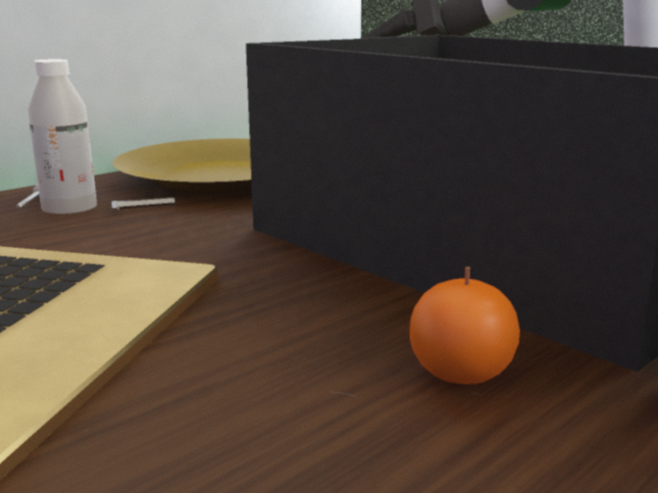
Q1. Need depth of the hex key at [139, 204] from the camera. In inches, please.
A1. around 29.8in

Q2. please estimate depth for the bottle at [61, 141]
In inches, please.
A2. around 28.3in

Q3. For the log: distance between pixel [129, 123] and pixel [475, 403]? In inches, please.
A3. around 28.9in

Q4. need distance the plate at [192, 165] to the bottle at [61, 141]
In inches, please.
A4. around 9.0in

